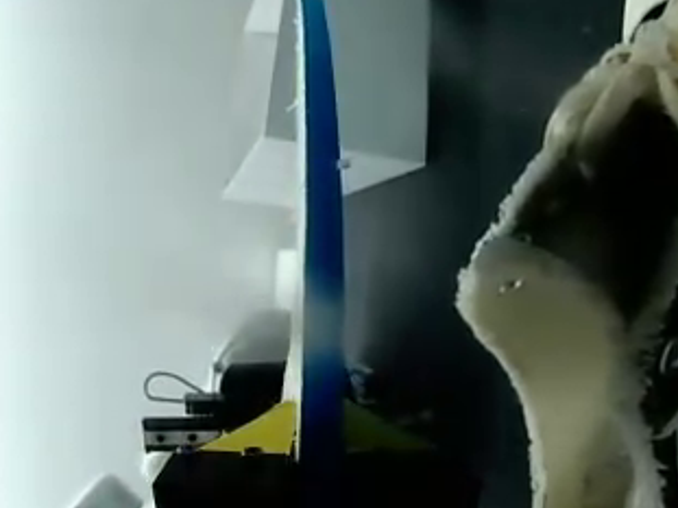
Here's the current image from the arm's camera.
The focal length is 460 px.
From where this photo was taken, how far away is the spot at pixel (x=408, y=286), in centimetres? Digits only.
40.2

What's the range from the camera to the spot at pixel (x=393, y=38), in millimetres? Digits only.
379

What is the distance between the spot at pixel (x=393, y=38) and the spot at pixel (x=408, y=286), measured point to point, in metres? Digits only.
0.223

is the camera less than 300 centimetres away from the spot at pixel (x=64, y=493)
yes

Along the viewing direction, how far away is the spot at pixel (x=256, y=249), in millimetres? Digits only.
1572

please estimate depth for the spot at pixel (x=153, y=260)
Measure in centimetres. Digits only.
144.9

